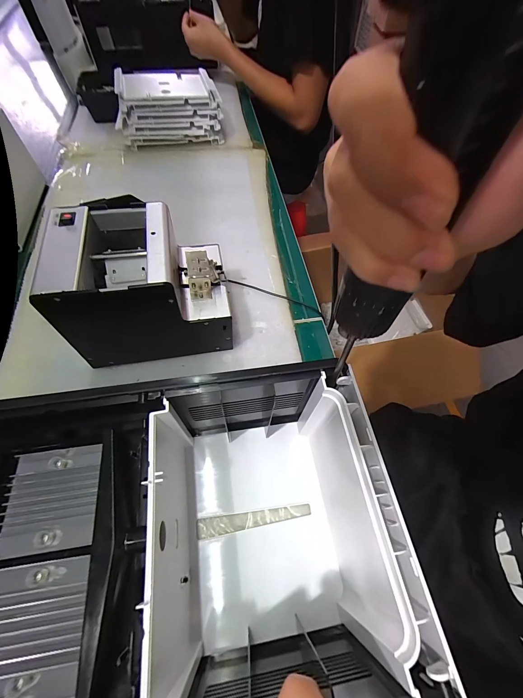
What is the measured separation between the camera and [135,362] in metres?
0.38

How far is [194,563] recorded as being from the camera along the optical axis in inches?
11.02

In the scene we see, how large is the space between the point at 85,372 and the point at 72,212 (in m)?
0.19

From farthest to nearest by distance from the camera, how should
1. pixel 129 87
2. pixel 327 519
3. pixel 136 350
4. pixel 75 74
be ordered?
1. pixel 75 74
2. pixel 129 87
3. pixel 136 350
4. pixel 327 519

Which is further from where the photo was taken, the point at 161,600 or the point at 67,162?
the point at 67,162

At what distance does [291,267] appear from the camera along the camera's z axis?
19.47 inches

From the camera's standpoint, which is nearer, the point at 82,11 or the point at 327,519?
the point at 327,519

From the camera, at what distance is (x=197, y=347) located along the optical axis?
38.5cm

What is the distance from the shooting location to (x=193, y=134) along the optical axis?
24.79 inches

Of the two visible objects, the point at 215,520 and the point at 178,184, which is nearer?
the point at 215,520

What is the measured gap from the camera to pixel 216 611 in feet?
0.85

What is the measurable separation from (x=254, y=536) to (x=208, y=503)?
56mm

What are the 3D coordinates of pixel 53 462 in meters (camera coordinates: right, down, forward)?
(-0.164, 0.090, 0.231)

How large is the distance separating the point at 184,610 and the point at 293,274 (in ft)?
1.44

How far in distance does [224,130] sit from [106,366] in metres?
0.61

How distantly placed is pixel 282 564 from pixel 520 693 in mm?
227

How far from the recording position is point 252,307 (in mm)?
439

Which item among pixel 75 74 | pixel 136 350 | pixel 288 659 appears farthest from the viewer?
pixel 75 74

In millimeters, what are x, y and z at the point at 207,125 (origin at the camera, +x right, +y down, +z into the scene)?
(-114, -477, 626)

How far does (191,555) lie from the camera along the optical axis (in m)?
0.28

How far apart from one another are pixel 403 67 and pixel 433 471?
1.218ft

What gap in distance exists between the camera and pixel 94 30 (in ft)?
2.60

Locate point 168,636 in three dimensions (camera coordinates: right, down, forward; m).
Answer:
(-0.077, 0.238, 0.243)
